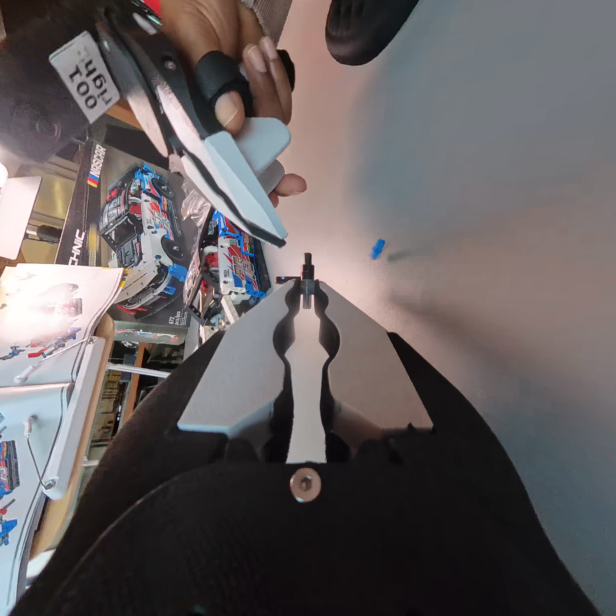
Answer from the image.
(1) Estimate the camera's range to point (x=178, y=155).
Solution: ~0.186m
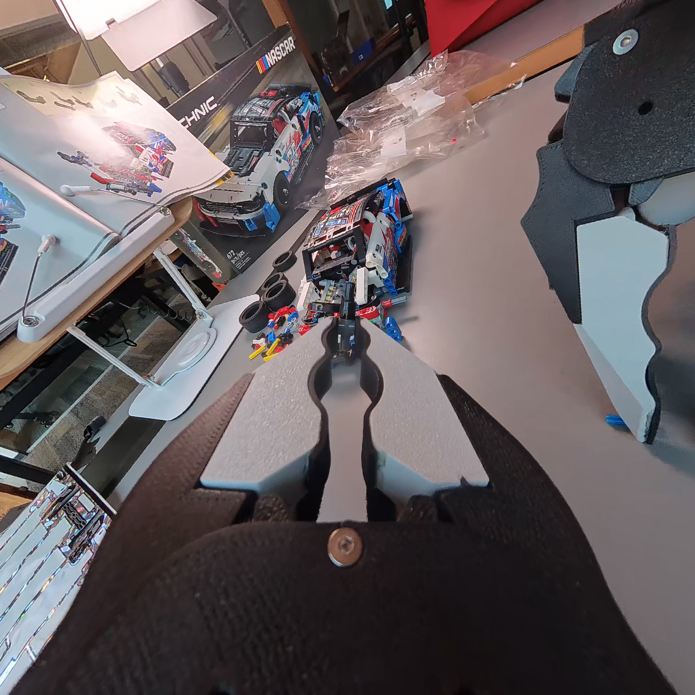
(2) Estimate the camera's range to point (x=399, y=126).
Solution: ~0.487m
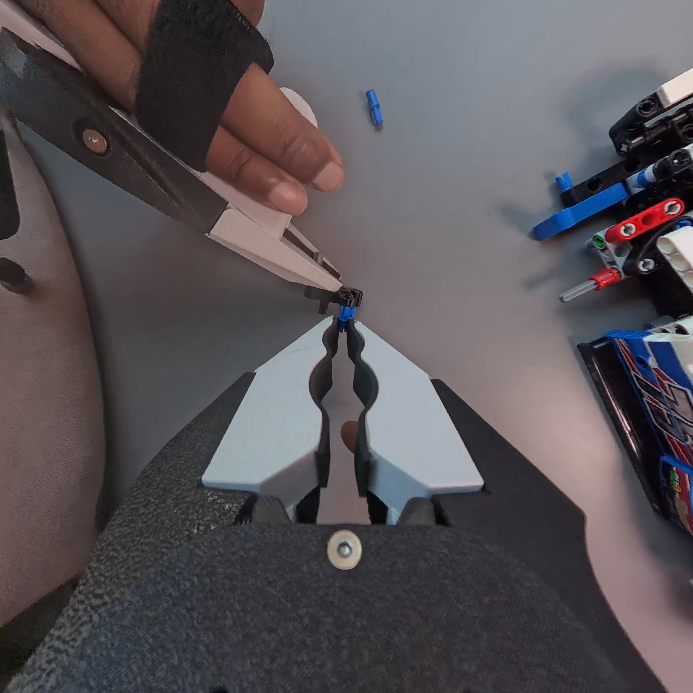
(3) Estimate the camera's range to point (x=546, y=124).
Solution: ~0.141m
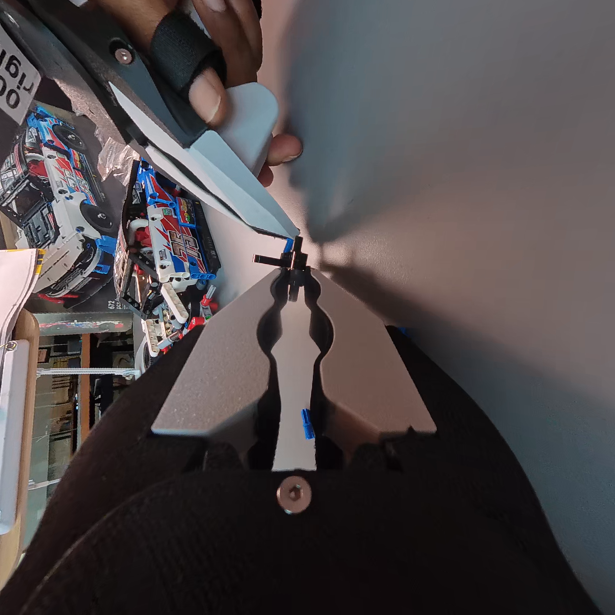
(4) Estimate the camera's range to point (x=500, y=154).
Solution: ~0.094m
